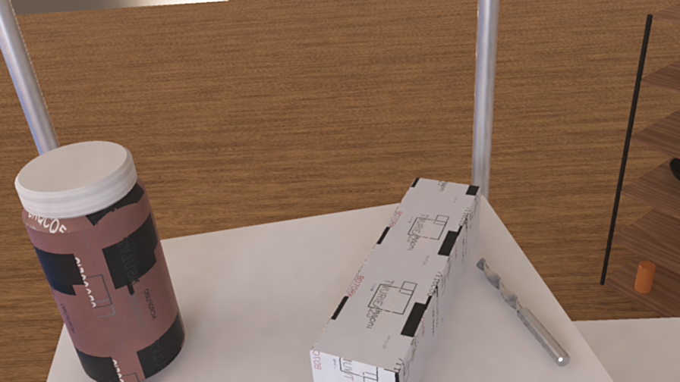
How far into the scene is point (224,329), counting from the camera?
395 mm.
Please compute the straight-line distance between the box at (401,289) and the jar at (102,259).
159 mm.
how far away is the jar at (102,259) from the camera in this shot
312 mm.
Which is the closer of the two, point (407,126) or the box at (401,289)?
The box at (401,289).
